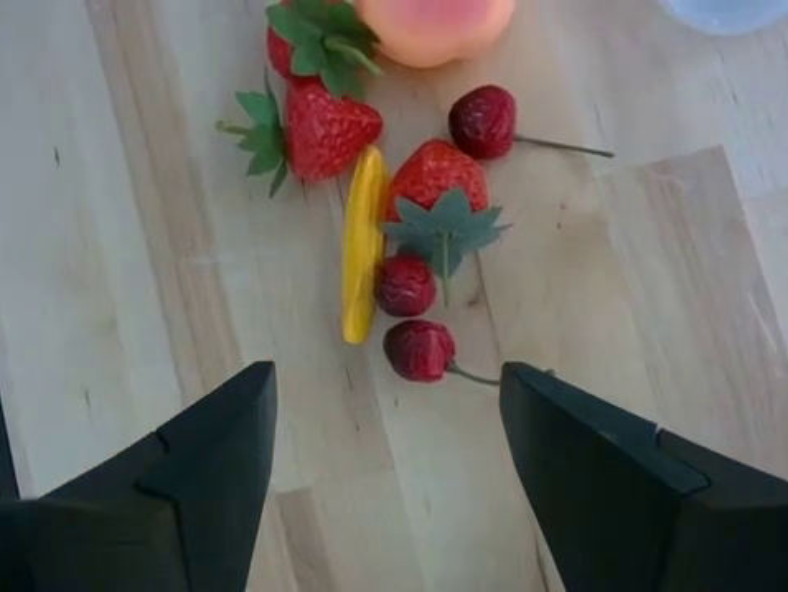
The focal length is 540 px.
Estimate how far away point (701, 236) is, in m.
0.178
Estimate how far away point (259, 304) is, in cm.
19.4
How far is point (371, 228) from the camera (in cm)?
17.9
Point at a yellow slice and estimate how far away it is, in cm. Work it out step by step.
Position in the image: (366, 198)
Opposite edges: (356, 344), (370, 148)
Size in the image = sqrt((370 - 356)^2 + (344 - 148)^2) = 196 px
Physical size ≈ 6.6 cm
Depth = focal length * physical size / size in the image = 540 * 6.6 / 196 = 18.2 cm
